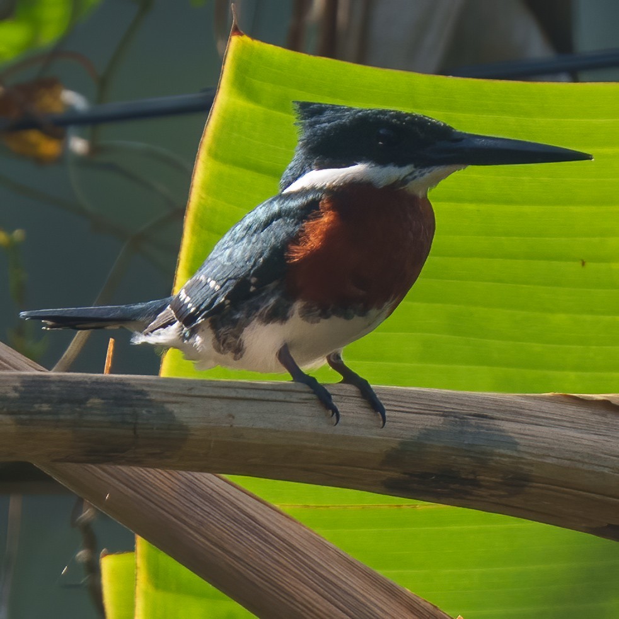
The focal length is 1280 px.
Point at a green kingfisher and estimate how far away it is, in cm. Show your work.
Position in the image: (316, 247)
Edge pixels: (46, 326), (549, 145)
Size in pixels = √((549 − 46)² + (326 − 145)²) = 535 px
Physical size ≈ 24.5 cm
Depth = focal length × physical size / size in pixels = 1280 × 24.5 / 535 = 58.6 cm
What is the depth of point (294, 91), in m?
0.67
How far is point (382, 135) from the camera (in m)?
0.58
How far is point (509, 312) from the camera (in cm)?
67.1
